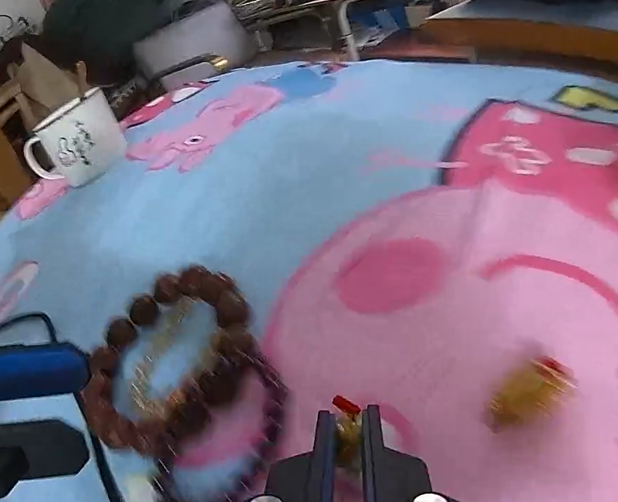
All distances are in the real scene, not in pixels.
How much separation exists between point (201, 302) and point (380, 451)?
0.448 feet

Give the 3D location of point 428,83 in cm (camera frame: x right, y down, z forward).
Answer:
(10.1, -15.2, 35.2)

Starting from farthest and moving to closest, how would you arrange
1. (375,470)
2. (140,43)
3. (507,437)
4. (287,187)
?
(140,43), (287,187), (507,437), (375,470)

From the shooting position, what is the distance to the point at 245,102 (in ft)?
1.409

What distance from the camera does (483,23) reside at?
0.377 meters

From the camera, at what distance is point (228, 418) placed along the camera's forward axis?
0.151m

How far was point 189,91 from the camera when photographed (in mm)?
573

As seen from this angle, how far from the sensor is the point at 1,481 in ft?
0.244

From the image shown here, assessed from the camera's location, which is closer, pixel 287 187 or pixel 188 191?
pixel 287 187

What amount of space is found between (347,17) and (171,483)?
1.726 m

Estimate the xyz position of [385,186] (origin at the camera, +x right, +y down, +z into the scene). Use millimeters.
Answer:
(42, -36, 235)

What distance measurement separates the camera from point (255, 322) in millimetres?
185

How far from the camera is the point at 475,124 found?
26.8 cm

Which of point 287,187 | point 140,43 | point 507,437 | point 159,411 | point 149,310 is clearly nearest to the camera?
point 507,437

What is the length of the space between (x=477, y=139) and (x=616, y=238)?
0.385 feet

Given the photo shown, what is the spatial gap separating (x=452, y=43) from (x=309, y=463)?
45.4cm

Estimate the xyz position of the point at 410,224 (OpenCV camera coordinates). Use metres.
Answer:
(0.048, -0.013, 0.202)

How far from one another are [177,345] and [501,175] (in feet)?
0.610

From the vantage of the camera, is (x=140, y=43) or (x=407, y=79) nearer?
(x=407, y=79)

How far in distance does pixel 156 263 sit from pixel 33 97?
1.471 metres

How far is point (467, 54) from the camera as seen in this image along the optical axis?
41.1 centimetres

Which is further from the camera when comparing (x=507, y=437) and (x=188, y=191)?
(x=188, y=191)

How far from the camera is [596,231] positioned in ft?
0.535
